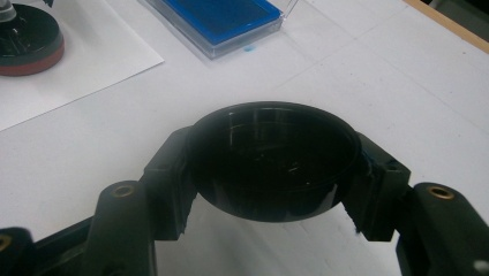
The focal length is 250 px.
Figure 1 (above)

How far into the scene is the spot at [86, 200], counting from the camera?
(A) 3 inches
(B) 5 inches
(B)
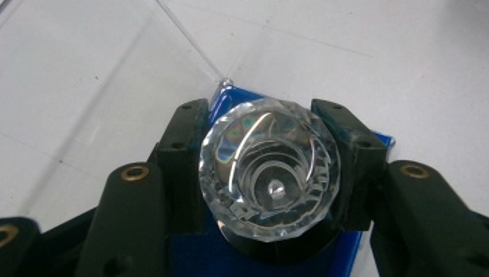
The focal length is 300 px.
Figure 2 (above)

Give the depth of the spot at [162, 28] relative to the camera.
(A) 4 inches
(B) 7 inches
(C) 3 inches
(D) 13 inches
(B)
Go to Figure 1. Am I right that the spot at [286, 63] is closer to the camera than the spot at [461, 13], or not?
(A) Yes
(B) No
(A)
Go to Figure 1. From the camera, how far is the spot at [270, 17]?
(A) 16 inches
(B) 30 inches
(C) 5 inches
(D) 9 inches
(D)
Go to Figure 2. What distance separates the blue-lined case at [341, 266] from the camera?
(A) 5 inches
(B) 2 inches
(A)
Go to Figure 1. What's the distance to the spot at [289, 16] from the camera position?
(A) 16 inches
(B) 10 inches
(B)
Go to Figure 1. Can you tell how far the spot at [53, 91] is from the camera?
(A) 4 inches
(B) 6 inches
(B)
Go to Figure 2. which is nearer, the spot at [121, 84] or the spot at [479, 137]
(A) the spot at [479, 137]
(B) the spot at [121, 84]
(A)
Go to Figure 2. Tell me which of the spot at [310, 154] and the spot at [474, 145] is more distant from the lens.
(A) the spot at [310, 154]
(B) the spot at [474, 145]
(B)
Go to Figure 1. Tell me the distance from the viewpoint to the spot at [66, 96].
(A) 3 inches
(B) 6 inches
(B)
